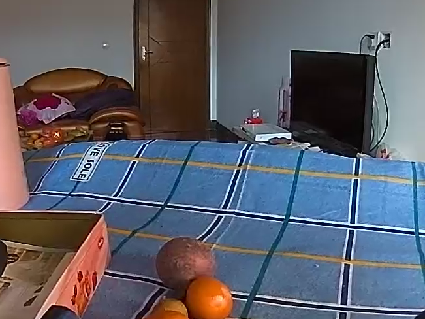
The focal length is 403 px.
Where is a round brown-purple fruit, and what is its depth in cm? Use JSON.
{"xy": [185, 262], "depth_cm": 31.9}
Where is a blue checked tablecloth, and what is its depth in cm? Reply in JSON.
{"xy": [371, 215], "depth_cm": 46.6}
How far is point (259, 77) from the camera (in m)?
3.25
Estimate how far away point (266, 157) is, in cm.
54.6
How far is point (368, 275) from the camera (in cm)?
36.2
